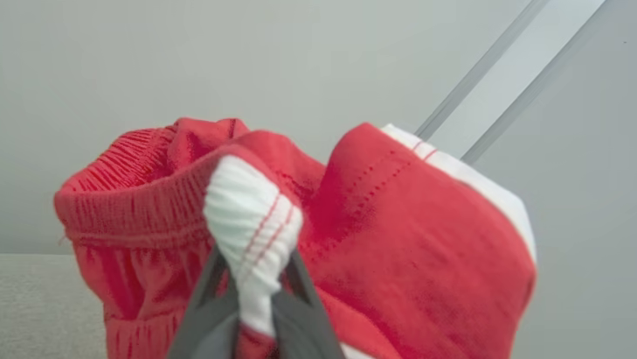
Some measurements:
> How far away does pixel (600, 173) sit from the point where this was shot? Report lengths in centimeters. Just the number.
72.1
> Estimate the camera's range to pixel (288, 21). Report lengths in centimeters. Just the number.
66.8
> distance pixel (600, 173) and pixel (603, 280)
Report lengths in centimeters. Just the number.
16.6
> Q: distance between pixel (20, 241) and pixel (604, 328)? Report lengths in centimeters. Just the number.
90.1
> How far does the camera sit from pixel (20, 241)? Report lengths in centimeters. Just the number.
60.4
